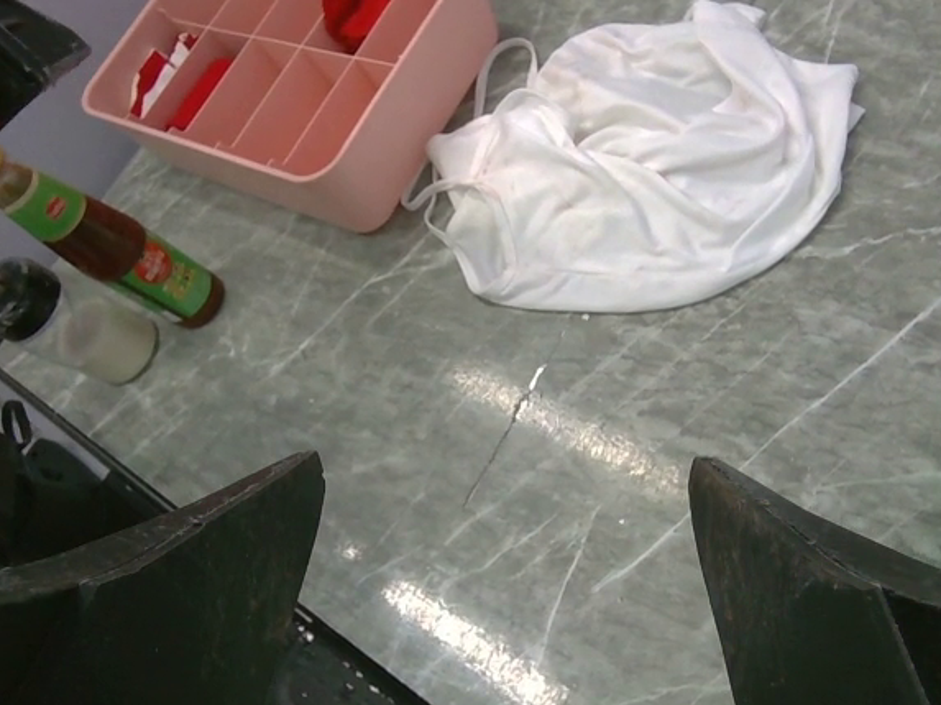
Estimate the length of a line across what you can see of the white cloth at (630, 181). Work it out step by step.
Real span ≈ 27.1 cm
Opposite edges: (478, 295), (794, 59)
Span in the image = √((794 - 478)² + (295 - 59)²) = 394 px
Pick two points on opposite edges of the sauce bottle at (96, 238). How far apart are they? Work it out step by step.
Real span ≈ 4.8 cm
Opposite edges: (80, 269), (113, 209)
Span in the image = √((113 - 80)² + (269 - 209)²) = 68 px
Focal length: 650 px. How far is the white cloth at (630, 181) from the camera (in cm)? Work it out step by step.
Depth = focal length × real span / span in the image = 650 × 27.1 / 394 = 44.7 cm
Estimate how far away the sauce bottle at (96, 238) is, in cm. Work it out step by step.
Depth = focal length × real span / span in the image = 650 × 4.8 / 68 = 45.9 cm
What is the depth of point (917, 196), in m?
0.391
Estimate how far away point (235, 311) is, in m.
0.526
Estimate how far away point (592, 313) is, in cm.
42.8
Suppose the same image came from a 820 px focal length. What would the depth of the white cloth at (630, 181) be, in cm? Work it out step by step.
Depth = focal length × real span / span in the image = 820 × 27.1 / 394 = 56.4 cm
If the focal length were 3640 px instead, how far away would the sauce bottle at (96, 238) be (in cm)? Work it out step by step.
Depth = focal length × real span / span in the image = 3640 × 4.8 / 68 = 256.9 cm
